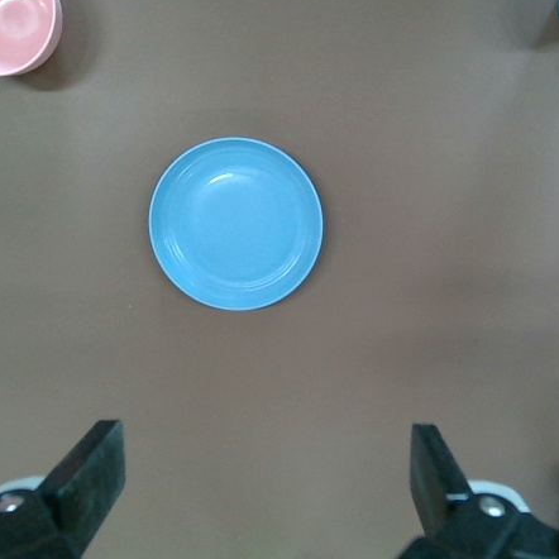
(1) Planning a pinch grasp: is the blue plate narrower than the 10 inches finger gap? Yes or no?
Solution: yes
